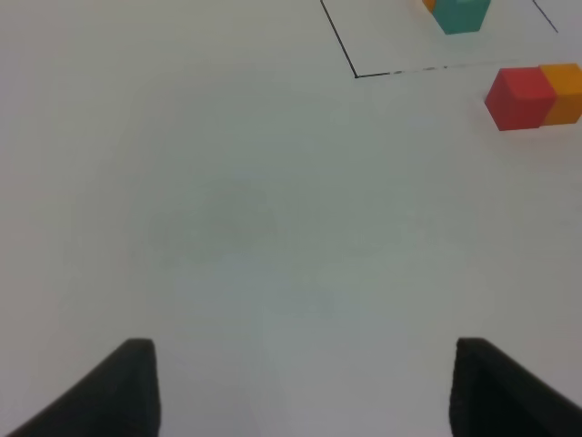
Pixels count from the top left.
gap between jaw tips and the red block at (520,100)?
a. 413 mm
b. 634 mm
a
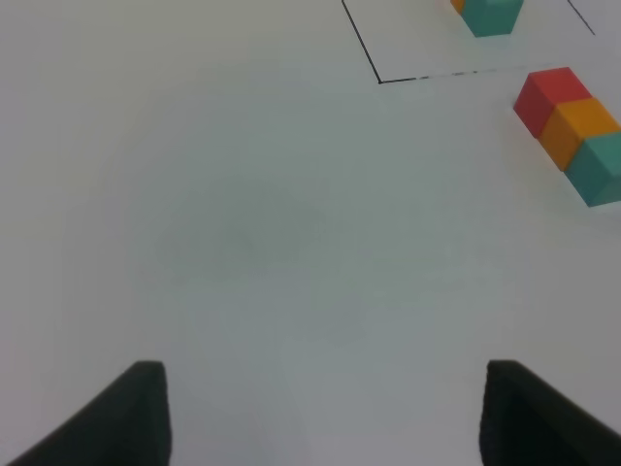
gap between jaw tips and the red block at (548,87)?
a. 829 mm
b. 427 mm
b
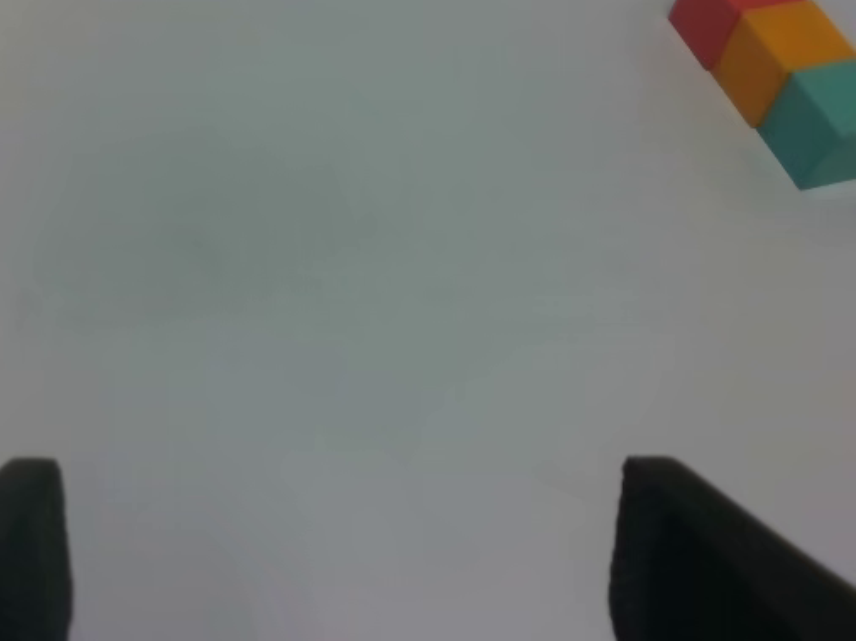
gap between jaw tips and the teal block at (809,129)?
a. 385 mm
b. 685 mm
a
